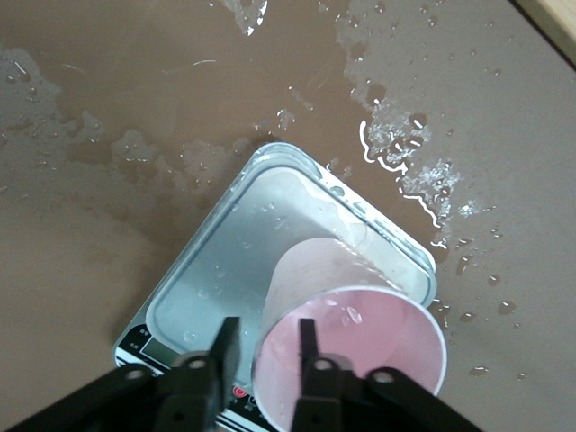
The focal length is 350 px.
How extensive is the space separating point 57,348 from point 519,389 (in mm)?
380

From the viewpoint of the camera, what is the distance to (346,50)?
0.211 meters

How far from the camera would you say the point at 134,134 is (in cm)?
22.1

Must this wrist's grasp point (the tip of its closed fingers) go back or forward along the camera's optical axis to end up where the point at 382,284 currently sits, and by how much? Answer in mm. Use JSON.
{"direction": "back", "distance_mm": 32}

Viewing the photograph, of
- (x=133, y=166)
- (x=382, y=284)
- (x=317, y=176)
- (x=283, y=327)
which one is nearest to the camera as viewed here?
(x=382, y=284)

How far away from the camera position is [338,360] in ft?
0.443

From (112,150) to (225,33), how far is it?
4.04 inches

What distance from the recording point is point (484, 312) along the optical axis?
0.271 m

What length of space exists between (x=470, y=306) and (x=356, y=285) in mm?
188

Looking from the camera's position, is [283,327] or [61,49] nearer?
[283,327]

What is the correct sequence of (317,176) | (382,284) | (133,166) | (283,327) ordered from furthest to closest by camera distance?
(133,166) > (317,176) > (283,327) > (382,284)

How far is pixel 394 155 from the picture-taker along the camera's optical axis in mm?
231

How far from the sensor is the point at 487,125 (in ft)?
0.746

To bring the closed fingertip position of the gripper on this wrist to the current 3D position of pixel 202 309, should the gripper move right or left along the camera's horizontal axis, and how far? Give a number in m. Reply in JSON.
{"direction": "left", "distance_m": 0.045}

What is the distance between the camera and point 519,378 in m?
0.292

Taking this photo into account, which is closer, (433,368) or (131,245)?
(433,368)

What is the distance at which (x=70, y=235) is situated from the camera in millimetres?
240

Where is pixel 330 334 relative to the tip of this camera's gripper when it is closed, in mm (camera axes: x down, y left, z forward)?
(6, -34, 43)

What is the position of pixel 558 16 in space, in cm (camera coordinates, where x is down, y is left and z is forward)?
(-11.6, -15.3, 19.9)

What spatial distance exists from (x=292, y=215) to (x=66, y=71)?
0.163 m

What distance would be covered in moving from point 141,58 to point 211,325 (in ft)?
0.555

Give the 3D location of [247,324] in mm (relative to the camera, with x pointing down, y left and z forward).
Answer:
(66, 27, 220)

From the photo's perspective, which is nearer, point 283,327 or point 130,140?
point 283,327

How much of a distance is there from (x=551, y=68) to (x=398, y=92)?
9.7cm

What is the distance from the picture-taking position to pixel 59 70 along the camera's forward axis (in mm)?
209

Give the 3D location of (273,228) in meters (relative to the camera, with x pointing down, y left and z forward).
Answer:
(0.005, 0.010, 0.202)

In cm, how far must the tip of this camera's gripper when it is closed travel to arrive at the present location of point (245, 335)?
6.2
